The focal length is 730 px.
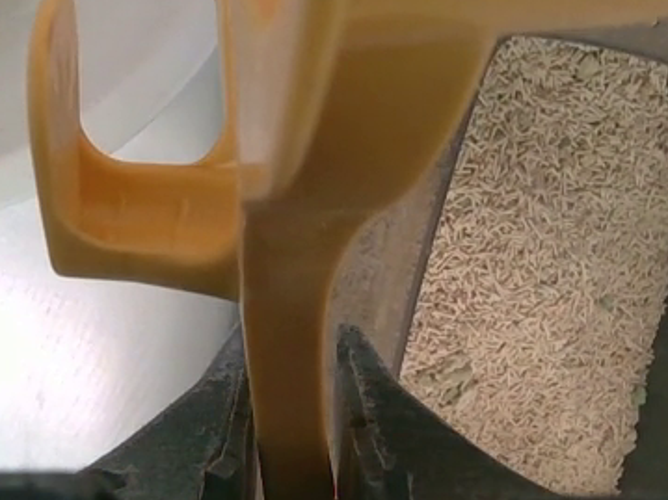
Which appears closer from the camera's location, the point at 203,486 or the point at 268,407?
the point at 203,486

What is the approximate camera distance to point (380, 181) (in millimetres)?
79

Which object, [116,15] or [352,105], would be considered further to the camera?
[116,15]

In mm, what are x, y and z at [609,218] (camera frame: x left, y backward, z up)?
(-128, -341, 15)

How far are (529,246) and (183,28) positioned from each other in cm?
21.7

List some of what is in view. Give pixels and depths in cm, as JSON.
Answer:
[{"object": "orange scoop", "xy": [300, 368], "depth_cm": 9.5}]

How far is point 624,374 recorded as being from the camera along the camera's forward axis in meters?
0.375

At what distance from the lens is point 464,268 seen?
1.003ft

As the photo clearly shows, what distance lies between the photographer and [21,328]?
0.782 feet

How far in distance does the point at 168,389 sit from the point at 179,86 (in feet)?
0.522

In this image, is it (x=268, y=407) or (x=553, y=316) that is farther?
(x=553, y=316)

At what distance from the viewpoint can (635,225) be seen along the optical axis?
35.2 centimetres

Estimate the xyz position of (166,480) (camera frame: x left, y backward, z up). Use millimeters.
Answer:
(18, -76, -24)

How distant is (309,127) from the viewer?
75 millimetres

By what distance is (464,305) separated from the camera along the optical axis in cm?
31.4

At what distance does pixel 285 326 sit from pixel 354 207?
0.064 ft

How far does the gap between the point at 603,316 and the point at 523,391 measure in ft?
0.177

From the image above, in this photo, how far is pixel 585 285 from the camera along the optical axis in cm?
34.6
